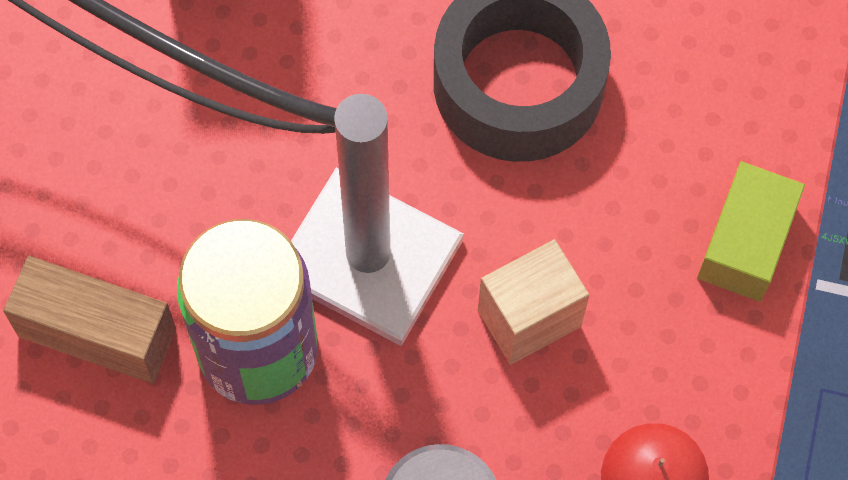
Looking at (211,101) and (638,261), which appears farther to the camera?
(638,261)

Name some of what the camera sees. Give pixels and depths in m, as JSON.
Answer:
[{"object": "box", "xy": [751, 231], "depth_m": 1.249}]

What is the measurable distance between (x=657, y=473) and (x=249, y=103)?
0.361 metres

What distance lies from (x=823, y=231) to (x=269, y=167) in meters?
1.079

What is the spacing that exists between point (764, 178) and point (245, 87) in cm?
34.3

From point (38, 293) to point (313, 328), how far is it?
166 millimetres

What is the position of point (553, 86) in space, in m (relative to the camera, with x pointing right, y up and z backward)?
(0.084, 0.099, -1.324)

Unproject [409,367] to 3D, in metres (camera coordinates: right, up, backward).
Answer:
(-0.009, -0.078, -1.257)

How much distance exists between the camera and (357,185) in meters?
1.128

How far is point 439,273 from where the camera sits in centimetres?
126.4

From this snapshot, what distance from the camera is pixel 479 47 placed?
1333 mm

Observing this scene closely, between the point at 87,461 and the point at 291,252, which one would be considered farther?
the point at 87,461

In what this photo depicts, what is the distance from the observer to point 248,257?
1.137 meters

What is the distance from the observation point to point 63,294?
1.217 m

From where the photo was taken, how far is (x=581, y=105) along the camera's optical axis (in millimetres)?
1267

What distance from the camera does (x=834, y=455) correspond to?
2.151 metres

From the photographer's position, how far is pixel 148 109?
4.318 ft
